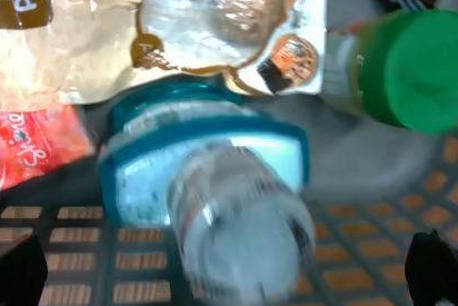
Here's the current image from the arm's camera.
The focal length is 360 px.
[INFO] EE-frame delta to the green-capped bottle: 10.3 cm to the right, 1.6 cm up, 10.9 cm forward
[INFO] the teal label offset left or right of the jaws: 2.7 cm to the left
[INFO] the red packet offset from gripper (L/R): 12.1 cm to the left
[INFO] the brown snack bag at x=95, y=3 in-plane TCP correction: 6.9 cm to the left, 4.7 cm up
[INFO] the teal label forward distance from tips along the gripper's pointing direction: 2.2 cm
